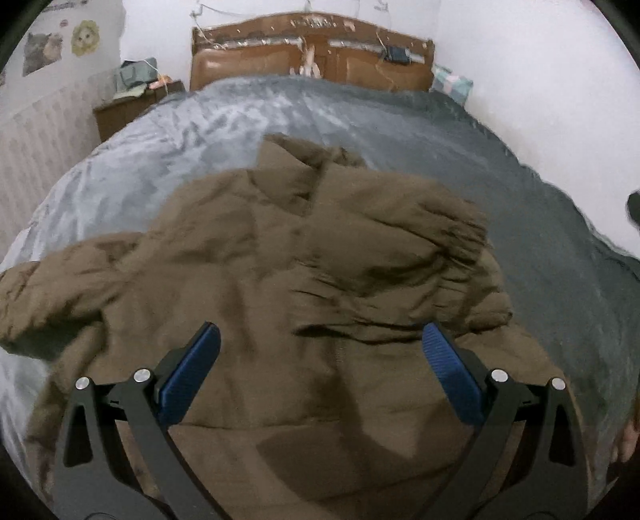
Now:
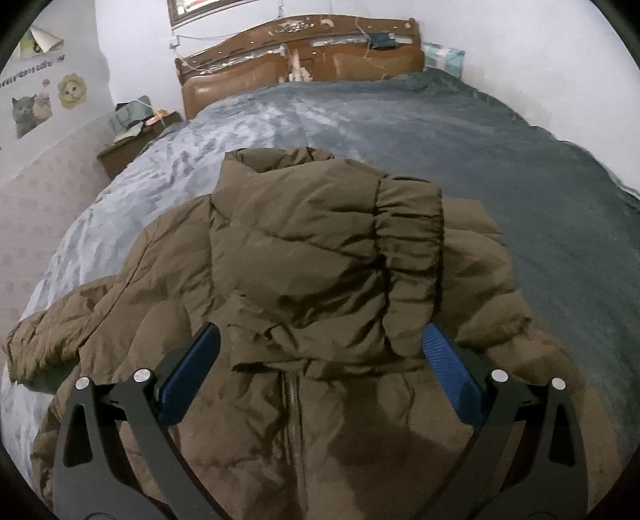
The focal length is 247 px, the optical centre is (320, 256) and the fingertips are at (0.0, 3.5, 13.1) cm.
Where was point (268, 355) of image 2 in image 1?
[335, 318]
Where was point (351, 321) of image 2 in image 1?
[416, 292]
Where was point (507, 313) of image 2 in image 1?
[499, 306]
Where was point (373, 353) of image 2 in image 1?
[424, 317]
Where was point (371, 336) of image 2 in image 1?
[424, 304]
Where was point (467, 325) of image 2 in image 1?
[474, 308]
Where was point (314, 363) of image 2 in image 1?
[370, 327]
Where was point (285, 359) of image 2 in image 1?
[346, 323]
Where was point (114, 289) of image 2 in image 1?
[145, 246]
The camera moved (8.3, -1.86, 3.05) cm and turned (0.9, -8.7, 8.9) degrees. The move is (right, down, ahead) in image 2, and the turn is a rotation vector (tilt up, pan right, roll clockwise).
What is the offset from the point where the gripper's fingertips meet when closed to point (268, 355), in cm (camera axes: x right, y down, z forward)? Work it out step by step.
In image 1: (335, 318)
Lens distortion: small
Corrected for the turn = (335, 318) rotated by (-0.9, 8.7, -8.9) degrees = (383, 318)
Shift in x = 383 - 268 = 115 px
Pixels from centre = 383 - 320 = 63 px
Depth = (focal length * move right - pixels from centre * move ahead) / shift = (247 * 8.3 - 63 * 3.05) / 115 = (2050.1 - 192.15) / 115 = 1857.95 / 115 = 16.2 cm
Right of the camera: about -3.7 cm
Down from the camera: about 7.0 cm
Offset = (right, down, depth) - fingertips = (-3.7, 7.0, 16.2) - (0.0, 3.5, 13.1) = (-3.7, 3.5, 3.1) cm
Between the fingers? no
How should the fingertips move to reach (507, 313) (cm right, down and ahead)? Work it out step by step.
In image 1: (499, 306)
Lens distortion: too large to triangulate
Estimated depth: about 15.3 cm
Right of the camera: about 15.1 cm
Down from the camera: about 4.6 cm
Offset = (right, down, depth) - fingertips = (15.1, 4.6, 15.3) - (0.0, 3.5, 13.1) = (15.1, 1.1, 2.2) cm
Between the fingers? no
